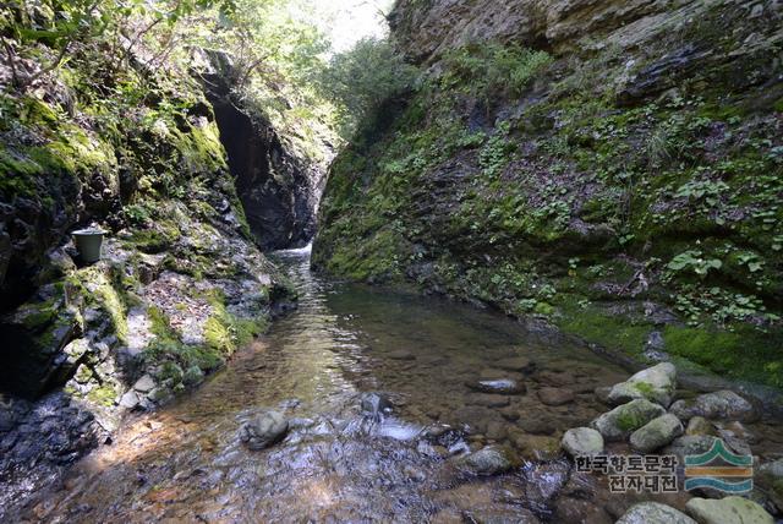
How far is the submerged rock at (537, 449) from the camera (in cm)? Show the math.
Opposite edges: (514, 446), (561, 450)
True size ≈ 37.8 cm
Apparent size = √((561 - 514)² + (450 - 446)²) = 47 px
Focal length ≈ 400 px
Depth = focal length · true size / apparent size = 400 · 37.8 / 47 = 321.7 cm
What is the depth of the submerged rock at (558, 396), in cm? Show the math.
Opposite edges: (537, 395), (574, 397)
True size ≈ 38.1 cm
Apparent size = √((574 - 537)² + (397 - 395)²) = 37 px
Depth = focal length · true size / apparent size = 400 · 38.1 / 37 = 411.9 cm
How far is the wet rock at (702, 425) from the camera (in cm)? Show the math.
Opposite edges: (685, 429), (716, 430)
True size ≈ 24.4 cm
Apparent size = √((716 - 685)² + (430 - 429)²) = 31 px
Depth = focal length · true size / apparent size = 400 · 24.4 / 31 = 314.8 cm
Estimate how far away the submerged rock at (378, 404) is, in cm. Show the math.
Opposite edges: (360, 404), (393, 404)
True size ≈ 33.5 cm
Apparent size = 393 - 360 = 33 px
Depth = focal length · true size / apparent size = 400 · 33.5 / 33 = 406.1 cm
